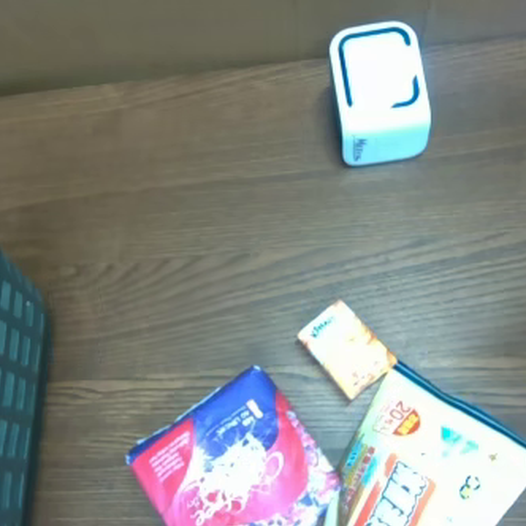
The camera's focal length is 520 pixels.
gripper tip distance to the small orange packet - 37.6cm
